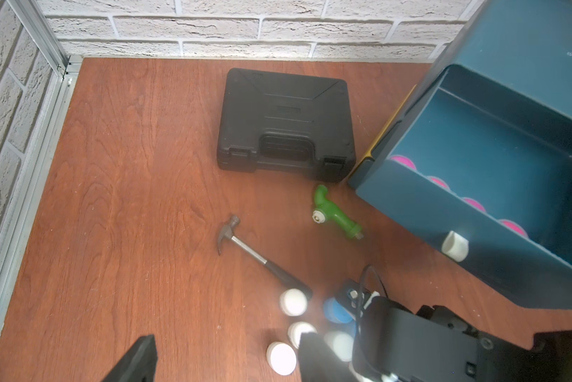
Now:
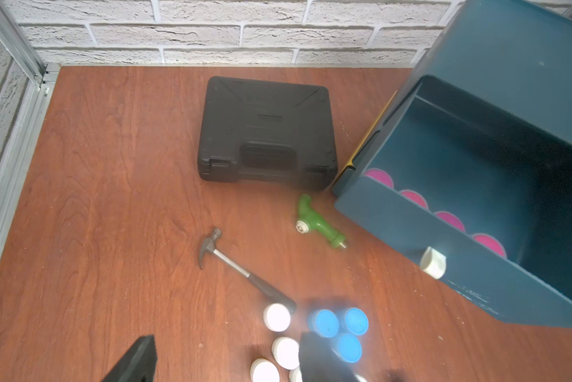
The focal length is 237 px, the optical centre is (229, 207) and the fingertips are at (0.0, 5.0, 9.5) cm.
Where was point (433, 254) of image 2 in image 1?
[455, 238]
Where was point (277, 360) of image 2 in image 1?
[293, 343]
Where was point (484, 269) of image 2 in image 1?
[508, 251]
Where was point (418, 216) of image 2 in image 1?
[443, 200]
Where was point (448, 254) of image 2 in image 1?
[471, 238]
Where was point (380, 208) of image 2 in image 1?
[403, 193]
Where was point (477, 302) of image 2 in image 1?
[497, 287]
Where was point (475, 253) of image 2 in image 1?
[499, 236]
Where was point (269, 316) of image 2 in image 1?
[286, 301]
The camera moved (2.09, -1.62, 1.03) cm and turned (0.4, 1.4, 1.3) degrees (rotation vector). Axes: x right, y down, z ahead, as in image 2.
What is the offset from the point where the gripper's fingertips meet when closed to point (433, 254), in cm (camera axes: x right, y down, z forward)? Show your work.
In image 1: (455, 238)
Lens distortion: small
With the camera's turn undone = (455, 238) rotated by (-0.4, -1.4, -1.3) degrees = (445, 234)
Parallax in y = 234 − 254 = -20 px
Pixels from centre = 234 − 207 = 27 px
Depth = (focal length × move down − pixels from centre × move ahead) ÷ parallax = (237 × (-1.62) − 27 × 1.03) ÷ (-20) = (-383.94 − 27.81) ÷ (-20) = -411.75 ÷ (-20) = 20.6 cm
Right of the camera ≈ 17.8 cm
Down from the camera ≈ 3.8 cm
Offset = (right, down, depth) − fingertips = (17.8, 3.8, 20.6) − (0.0, 5.0, 9.5) = (17.8, -1.2, 11.1) cm
Between the fingers? no
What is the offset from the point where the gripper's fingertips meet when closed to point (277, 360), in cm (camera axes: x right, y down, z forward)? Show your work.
In image 1: (293, 343)
Lens distortion: small
With the camera's turn undone = (293, 343) rotated by (-0.4, -1.4, -1.3) degrees = (290, 343)
Parallax in y = 343 − 360 = -17 px
Pixels from centre = 343 − 207 = 136 px
Depth = (focal length × move down − pixels from centre × move ahead) ÷ parallax = (237 × (-1.62) − 136 × 1.03) ÷ (-17) = (-383.94 − 140.08) ÷ (-17) = -524.02 ÷ (-17) = 30.8 cm
Right of the camera ≈ 6.2 cm
Down from the camera ≈ 18.6 cm
Offset = (right, down, depth) − fingertips = (6.2, 18.6, 30.8) − (0.0, 5.0, 9.5) = (6.2, 13.6, 21.3) cm
Between the fingers? no
